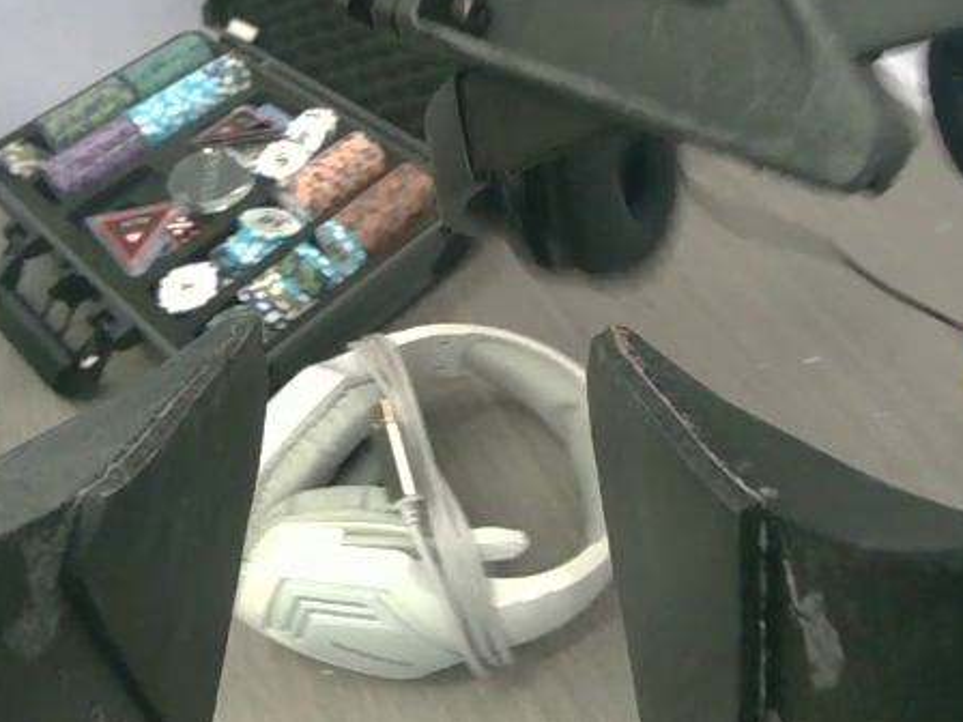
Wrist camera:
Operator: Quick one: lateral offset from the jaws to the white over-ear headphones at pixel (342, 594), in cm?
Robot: Left: 3.9 cm
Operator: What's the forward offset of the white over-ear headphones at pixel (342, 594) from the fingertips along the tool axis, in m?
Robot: About 0.052 m
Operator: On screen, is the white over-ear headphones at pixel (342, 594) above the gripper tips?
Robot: No
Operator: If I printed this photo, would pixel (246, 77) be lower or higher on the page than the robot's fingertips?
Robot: Higher
